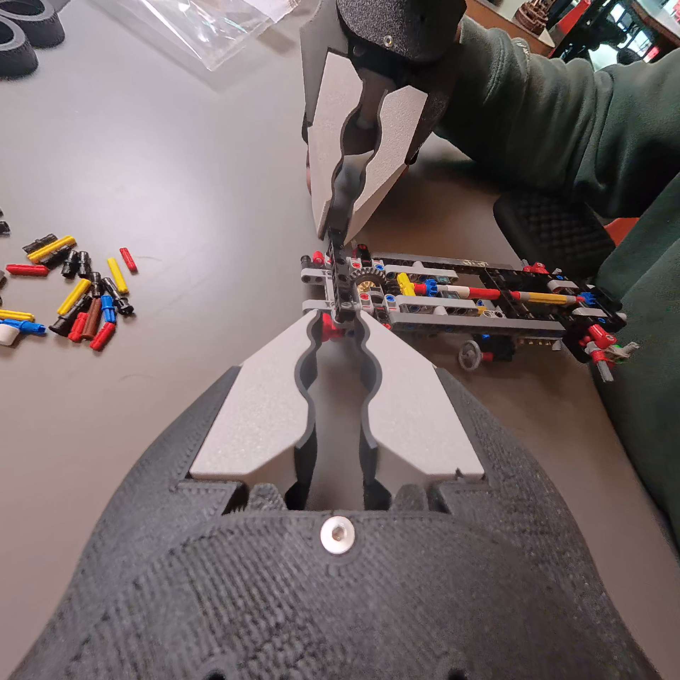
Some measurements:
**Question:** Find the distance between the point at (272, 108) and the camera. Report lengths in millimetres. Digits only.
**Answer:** 276

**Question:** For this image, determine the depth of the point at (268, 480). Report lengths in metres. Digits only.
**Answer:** 0.065

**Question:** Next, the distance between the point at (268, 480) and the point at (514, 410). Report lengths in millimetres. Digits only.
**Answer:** 230

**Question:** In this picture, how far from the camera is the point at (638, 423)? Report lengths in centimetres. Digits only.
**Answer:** 24.3

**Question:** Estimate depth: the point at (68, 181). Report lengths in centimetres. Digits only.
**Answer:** 18.3

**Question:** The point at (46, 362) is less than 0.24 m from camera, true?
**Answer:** yes

